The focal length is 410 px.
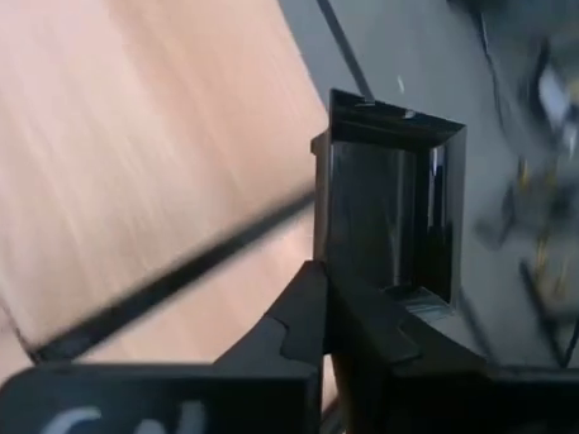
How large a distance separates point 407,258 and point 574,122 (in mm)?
3685

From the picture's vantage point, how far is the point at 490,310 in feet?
7.203

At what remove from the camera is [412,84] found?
2094 mm

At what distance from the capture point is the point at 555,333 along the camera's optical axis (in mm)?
2610

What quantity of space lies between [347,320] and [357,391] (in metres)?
0.013

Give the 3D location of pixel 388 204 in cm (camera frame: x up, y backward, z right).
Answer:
(0.4, -12.6, 3.0)

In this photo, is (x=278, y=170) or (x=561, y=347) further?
(x=561, y=347)

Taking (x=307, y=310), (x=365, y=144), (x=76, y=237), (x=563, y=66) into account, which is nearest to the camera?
(x=307, y=310)

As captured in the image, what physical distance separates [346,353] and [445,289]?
57 mm

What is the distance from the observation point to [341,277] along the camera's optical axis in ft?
0.310

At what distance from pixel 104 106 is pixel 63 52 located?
0.027 m

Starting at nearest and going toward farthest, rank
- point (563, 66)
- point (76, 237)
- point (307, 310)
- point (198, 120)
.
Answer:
point (307, 310) < point (76, 237) < point (198, 120) < point (563, 66)

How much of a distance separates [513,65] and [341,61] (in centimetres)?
171.1

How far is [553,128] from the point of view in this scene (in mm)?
2997

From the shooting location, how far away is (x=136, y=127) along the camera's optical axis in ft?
0.610

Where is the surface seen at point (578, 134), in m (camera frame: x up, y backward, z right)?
(0.629, -3.156, 2.203)

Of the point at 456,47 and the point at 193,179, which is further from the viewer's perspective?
the point at 456,47

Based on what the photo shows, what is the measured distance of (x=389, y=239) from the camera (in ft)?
0.416

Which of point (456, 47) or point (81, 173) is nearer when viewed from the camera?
point (81, 173)

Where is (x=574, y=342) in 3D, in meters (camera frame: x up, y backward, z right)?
(-0.830, -2.722, 1.887)

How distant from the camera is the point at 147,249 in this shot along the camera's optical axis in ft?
0.594

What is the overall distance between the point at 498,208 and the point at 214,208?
100.46 inches

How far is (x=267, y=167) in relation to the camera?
8.92 inches
